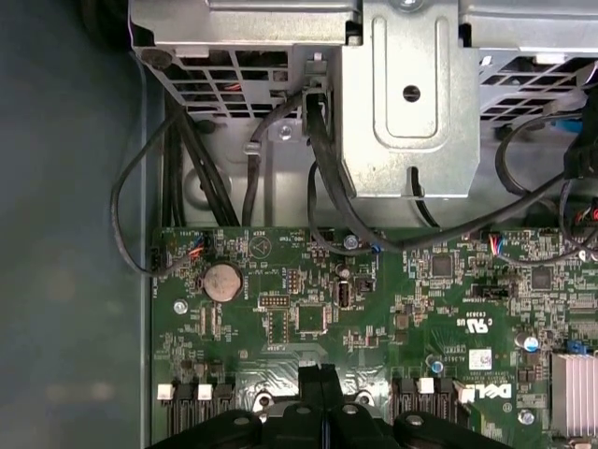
Question: Estimate depth: the surface at <195, 274>. Answer in cm.
Answer: 20.5

Question: In terms of distance to the camera, which is greater: the surface at <560, 306> or the surface at <104, 21>?
Answer: surface at <560, 306>

Question: the surface at <496, 48> further than 30 centimeters from cam
Answer: No.

Question: In this picture, how far from the camera is the surface at <301, 64> (cm)?
Answer: 14.3

Question: Camera-to-surface at <540, 383> range (cm)?
Answer: 20.9

Question: What depth would a depth sensor at the camera report for the surface at <483, 360> (cm)?
Answer: 20.9

